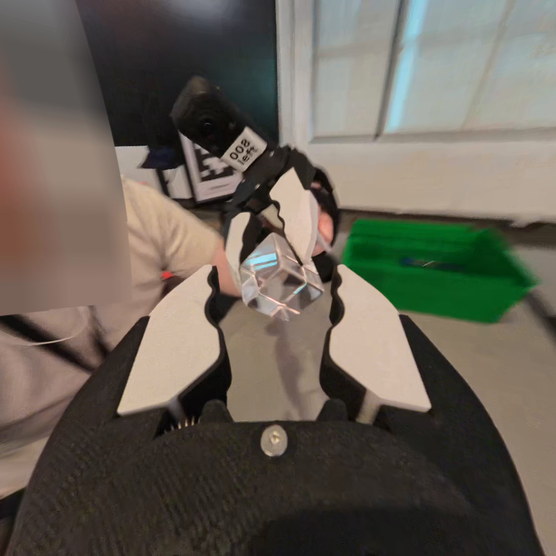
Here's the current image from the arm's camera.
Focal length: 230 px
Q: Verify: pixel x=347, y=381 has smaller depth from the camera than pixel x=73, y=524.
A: no
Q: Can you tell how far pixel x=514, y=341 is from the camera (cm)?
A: 39.8 cm
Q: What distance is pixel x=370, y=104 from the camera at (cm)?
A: 230.3 cm
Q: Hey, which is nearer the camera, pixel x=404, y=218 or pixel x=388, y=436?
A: pixel x=388, y=436
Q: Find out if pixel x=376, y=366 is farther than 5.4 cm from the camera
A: yes
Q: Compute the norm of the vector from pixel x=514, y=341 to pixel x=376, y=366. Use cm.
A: 50.3 cm
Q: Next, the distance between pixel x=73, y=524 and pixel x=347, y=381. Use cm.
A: 6.2 cm
